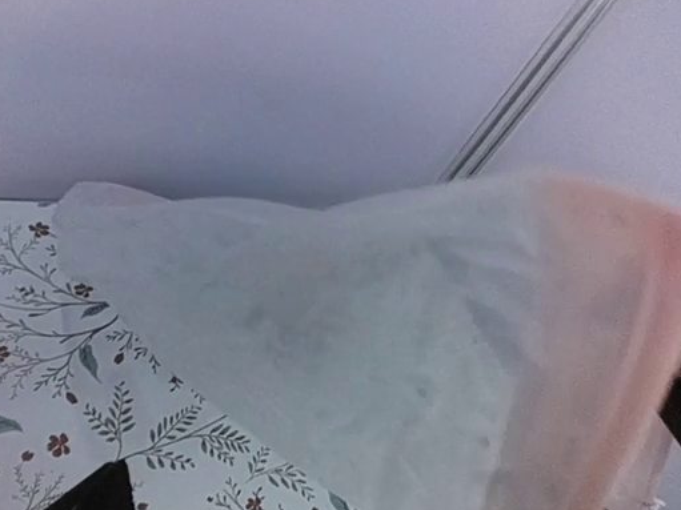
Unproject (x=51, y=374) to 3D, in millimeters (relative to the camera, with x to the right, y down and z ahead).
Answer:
(-204, 84, 269)

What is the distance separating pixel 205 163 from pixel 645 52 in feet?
1.76

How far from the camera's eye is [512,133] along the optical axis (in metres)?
0.59

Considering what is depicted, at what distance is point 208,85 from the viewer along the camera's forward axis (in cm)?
38.1

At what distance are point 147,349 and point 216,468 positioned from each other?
10.6 centimetres

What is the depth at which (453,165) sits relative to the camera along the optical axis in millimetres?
640

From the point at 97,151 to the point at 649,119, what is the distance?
602mm

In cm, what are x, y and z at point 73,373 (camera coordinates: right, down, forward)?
(-19.0, 8.5, 27.9)

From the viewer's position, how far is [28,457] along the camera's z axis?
0.22 m

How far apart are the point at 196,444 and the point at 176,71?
304 millimetres

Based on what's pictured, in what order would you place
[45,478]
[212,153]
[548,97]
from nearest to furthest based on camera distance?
[45,478] < [212,153] < [548,97]

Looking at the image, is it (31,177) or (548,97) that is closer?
(31,177)

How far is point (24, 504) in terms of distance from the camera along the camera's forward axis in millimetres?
203

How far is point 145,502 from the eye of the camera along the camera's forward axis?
0.25 meters

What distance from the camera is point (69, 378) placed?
0.28 m

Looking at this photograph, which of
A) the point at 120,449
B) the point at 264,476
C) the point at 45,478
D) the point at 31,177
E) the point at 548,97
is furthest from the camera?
the point at 548,97

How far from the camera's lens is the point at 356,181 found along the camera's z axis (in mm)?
581

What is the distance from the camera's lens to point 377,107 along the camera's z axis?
1.622ft

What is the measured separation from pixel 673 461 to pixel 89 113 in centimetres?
71.5

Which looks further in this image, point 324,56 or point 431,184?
point 431,184

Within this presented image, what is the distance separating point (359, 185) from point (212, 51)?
0.28 m

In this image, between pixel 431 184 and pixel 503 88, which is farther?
pixel 431 184

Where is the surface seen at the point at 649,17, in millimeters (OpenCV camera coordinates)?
(387, -295, 424)
